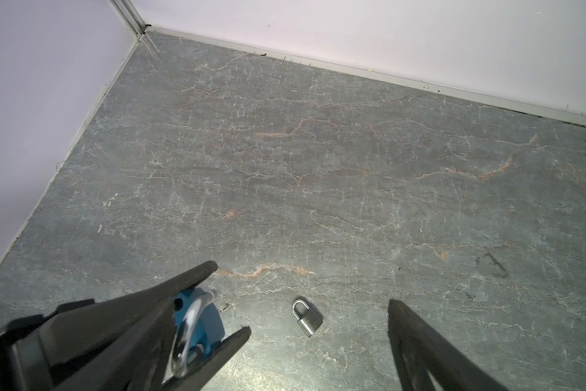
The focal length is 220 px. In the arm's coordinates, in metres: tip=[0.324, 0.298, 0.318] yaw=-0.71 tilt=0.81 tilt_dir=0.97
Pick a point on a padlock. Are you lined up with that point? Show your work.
Padlock: at (311, 322)
Going straight down, the gripper lands at: (297, 281)
Error right in the image ≈ 0.020 m
Error up in the image ≈ -0.057 m
Image right, in the arm's axes = (cos(yaw), sin(yaw)) = (cos(-0.71), sin(-0.71)) = (0.758, -0.652)
Image up, in the arm's axes = (-sin(yaw), cos(yaw)) = (0.652, 0.758)
Move = error right × image right + error up × image up = 0.020 × (0.758, -0.652) + (-0.057) × (0.652, 0.758) = (-0.022, -0.056) m
Goal = tip + move = (0.324, 0.298) + (-0.022, -0.056) = (0.302, 0.242) m
Distance to move = √((-0.022)² + (-0.056)²) = 0.060 m
Lined up (within 0.02 m)? 0.060 ≥ 0.02, so no
